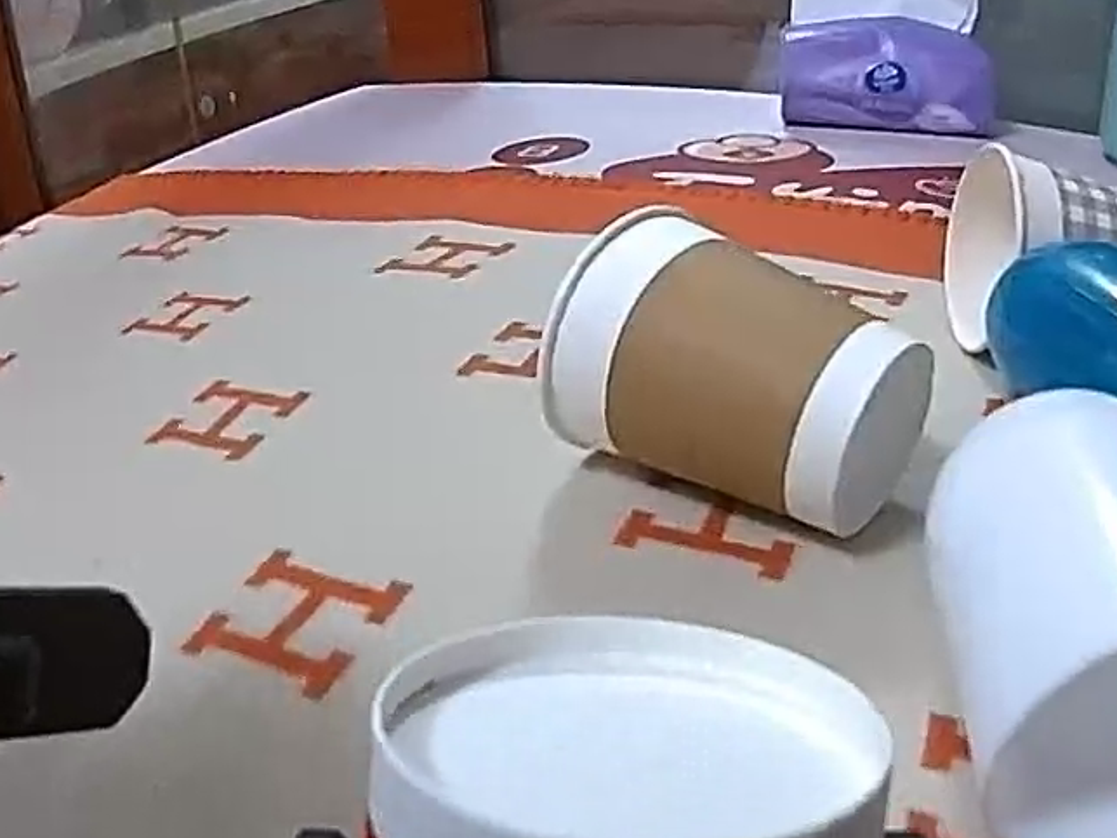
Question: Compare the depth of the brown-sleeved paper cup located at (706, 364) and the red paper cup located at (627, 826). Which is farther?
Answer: The brown-sleeved paper cup.

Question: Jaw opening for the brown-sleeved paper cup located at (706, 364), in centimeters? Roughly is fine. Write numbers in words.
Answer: Six centimetres.

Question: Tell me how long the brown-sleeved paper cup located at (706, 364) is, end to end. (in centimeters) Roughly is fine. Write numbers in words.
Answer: Ten centimetres.

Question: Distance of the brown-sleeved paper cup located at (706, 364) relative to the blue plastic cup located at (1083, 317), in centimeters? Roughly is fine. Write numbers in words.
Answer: Eleven centimetres.

